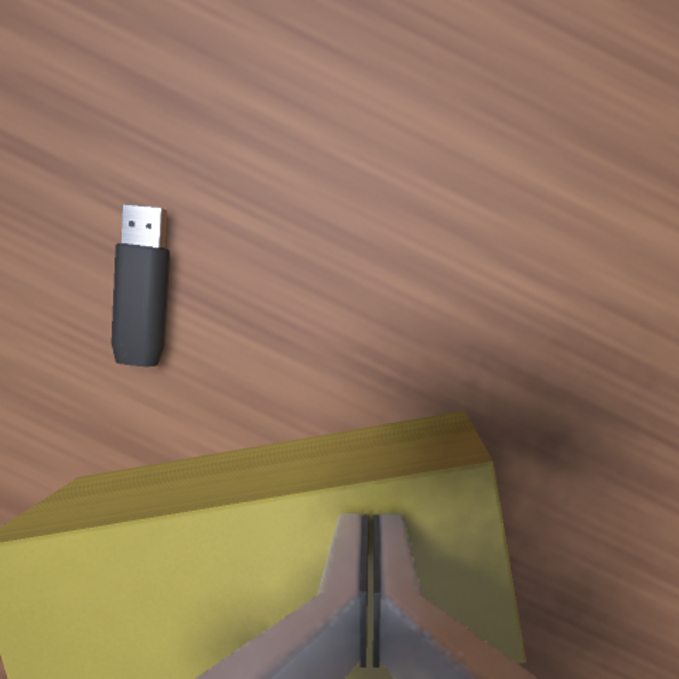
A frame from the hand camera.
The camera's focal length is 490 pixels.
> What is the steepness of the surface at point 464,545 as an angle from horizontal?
0 deg
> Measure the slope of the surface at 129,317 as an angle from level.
0 deg
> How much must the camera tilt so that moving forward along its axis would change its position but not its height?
81 deg
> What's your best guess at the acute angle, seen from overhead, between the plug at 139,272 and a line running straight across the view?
84 deg
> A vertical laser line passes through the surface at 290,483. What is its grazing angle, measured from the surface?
0 deg
